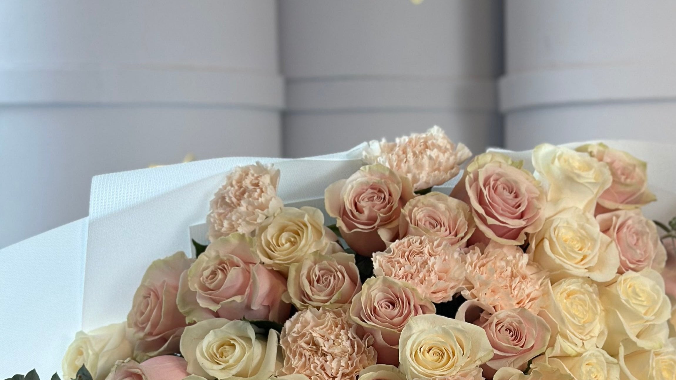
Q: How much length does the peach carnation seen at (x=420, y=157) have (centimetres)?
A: 6.2
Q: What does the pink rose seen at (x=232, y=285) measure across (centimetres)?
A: 6.0
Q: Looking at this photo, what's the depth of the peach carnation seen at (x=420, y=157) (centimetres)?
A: 103.9
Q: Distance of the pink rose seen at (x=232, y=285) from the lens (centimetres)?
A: 99.6
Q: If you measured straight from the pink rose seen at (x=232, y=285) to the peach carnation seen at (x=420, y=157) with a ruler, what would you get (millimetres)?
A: 140
